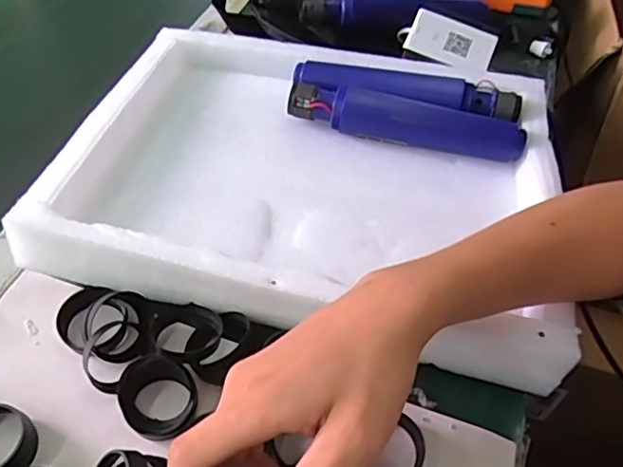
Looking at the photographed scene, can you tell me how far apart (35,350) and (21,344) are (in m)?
0.012

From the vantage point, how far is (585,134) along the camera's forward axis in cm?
74.3

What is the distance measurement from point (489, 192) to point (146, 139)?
274 mm

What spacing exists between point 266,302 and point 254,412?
11.2 cm

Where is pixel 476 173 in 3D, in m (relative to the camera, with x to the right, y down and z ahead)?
(0.133, -0.049, 0.481)

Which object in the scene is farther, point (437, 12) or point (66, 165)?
point (437, 12)

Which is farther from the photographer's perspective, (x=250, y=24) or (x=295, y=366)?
(x=250, y=24)

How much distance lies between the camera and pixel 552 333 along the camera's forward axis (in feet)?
1.151

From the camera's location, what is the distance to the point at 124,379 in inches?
13.33

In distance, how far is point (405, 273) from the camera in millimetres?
301

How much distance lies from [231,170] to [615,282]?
0.897ft

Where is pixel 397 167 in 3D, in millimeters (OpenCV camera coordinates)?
(69, -53, 474)

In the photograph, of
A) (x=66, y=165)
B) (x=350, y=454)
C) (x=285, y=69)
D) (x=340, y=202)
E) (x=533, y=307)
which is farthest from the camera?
(x=285, y=69)

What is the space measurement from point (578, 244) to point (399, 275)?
0.372ft

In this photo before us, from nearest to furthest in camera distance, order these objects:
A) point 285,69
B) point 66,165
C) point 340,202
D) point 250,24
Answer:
point 66,165
point 340,202
point 285,69
point 250,24

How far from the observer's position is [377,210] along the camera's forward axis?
439 millimetres

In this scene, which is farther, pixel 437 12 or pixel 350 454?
pixel 437 12

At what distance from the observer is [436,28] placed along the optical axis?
21.93 inches

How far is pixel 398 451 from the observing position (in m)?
0.341

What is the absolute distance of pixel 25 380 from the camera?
1.142ft

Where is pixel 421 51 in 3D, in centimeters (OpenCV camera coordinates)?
(10.2, -17.0, 55.2)

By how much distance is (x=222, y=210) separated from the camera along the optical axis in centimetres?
42.4

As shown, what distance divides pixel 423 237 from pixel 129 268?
0.205 m
